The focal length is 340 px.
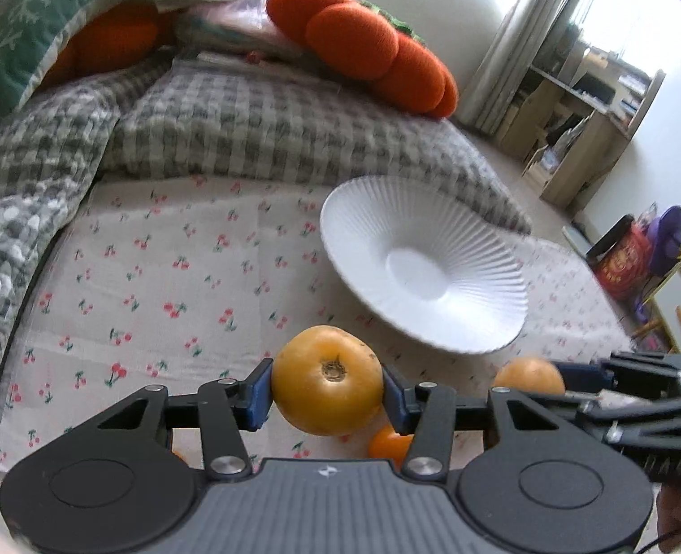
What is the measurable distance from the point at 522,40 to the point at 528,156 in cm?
89.0

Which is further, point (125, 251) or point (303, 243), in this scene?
point (303, 243)

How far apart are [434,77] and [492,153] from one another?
1.872 meters

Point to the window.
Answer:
[606,10]

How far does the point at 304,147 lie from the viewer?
1.133ft

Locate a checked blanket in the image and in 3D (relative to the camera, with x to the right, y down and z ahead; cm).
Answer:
(257, 118), at (-8.8, -17.2, 32.5)

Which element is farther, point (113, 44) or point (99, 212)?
point (113, 44)

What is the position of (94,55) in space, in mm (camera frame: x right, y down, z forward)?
(-339, -319, 293)

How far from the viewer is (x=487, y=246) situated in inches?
13.47

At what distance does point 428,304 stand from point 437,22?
91.61 inches

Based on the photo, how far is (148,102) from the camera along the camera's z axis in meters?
0.296

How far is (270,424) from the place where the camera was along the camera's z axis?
0.641ft

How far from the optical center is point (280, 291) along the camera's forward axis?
10.44 inches

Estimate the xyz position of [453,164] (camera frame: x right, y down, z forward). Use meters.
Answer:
(0.154, -0.153, 0.418)

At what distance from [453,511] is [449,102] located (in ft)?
1.934

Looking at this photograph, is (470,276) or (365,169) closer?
(470,276)

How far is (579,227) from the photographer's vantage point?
1.661 m

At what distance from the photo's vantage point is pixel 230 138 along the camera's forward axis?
12.29 inches

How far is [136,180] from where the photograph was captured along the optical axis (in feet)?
0.953

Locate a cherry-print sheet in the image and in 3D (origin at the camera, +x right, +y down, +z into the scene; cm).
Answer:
(166, 271), at (-13.9, -0.6, 24.3)
